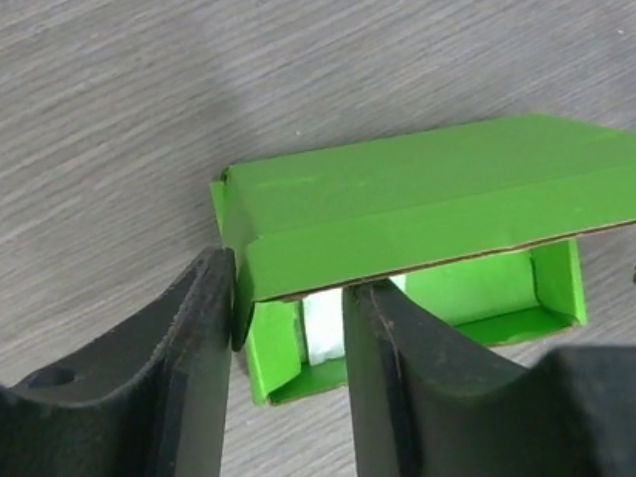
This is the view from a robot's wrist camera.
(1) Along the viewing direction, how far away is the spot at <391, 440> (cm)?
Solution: About 7.2 cm from the camera.
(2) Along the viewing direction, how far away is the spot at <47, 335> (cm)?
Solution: About 22.4 cm from the camera.
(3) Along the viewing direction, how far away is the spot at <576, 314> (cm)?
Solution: About 24.4 cm from the camera.
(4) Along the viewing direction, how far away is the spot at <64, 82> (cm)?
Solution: About 21.3 cm from the camera.
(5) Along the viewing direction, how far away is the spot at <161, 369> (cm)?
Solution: About 7.9 cm from the camera.
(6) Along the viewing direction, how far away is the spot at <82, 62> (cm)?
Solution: About 21.3 cm from the camera.
